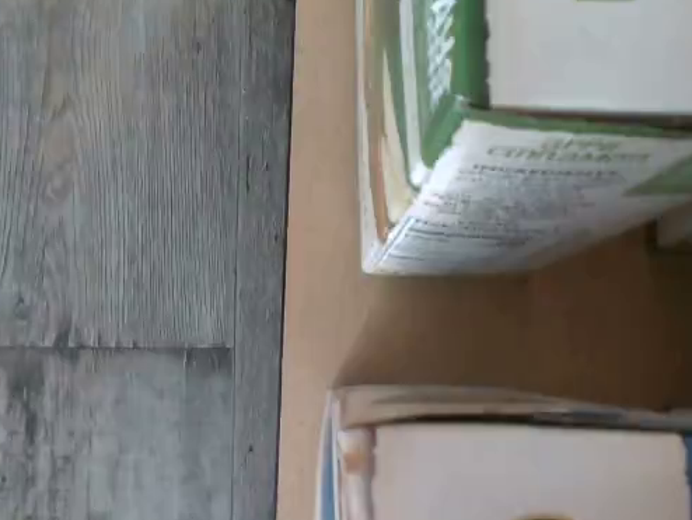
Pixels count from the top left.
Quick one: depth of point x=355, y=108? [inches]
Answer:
Approximately 12.9 inches.
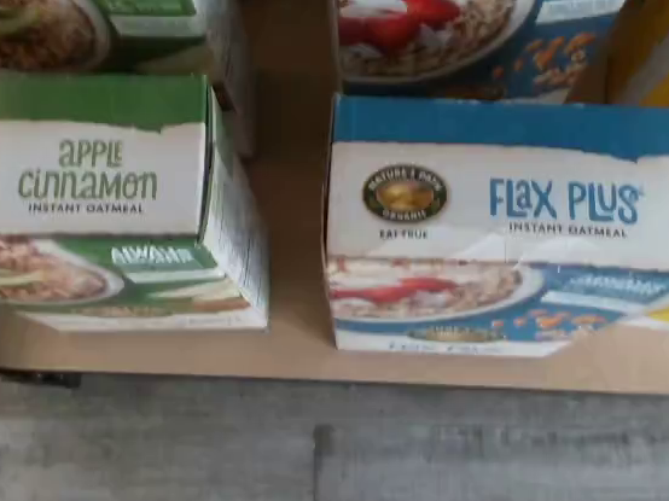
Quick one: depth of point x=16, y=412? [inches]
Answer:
Approximately 20.6 inches.
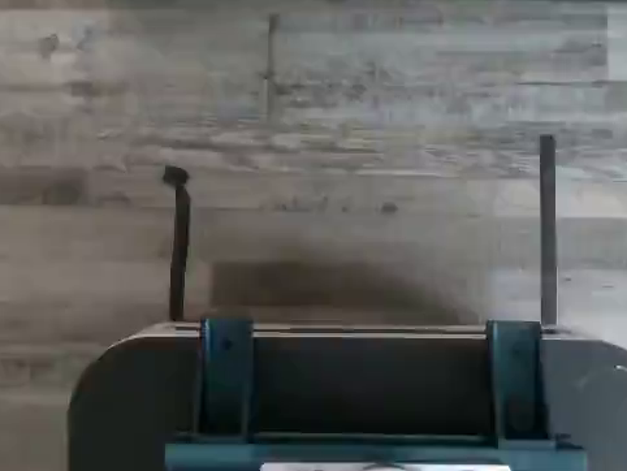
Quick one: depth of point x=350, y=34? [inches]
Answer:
Approximately 38.7 inches.
